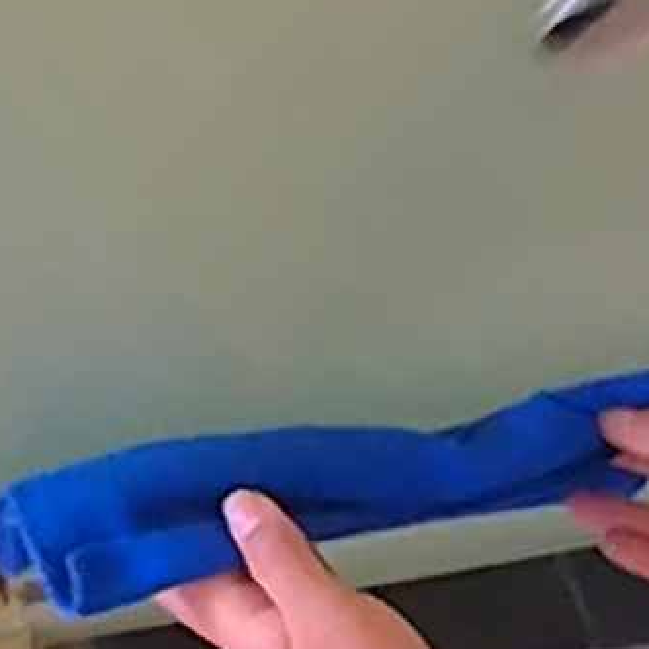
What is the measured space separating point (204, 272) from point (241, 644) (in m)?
0.186

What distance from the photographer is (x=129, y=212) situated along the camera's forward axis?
0.613 meters

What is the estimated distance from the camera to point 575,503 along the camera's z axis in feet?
2.034

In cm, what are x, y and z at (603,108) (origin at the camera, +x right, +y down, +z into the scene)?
(11.1, -8.7, 57.0)

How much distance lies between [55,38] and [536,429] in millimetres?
262

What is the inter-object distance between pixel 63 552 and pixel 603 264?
0.826 ft

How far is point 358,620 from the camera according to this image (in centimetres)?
46.8

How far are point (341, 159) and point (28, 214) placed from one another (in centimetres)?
13.9

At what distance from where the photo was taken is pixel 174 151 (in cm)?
61.0

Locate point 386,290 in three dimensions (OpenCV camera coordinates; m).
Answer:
(0.026, -0.015, 0.614)

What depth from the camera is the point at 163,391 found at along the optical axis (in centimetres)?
61.7

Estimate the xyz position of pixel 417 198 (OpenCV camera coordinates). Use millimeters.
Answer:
(39, -54, 605)

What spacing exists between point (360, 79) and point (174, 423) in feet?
0.559

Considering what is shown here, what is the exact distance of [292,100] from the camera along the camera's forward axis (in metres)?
0.603

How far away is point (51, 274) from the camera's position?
2.001ft

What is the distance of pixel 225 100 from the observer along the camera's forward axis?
605 millimetres

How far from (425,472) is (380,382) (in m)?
0.067

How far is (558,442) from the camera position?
58.2cm
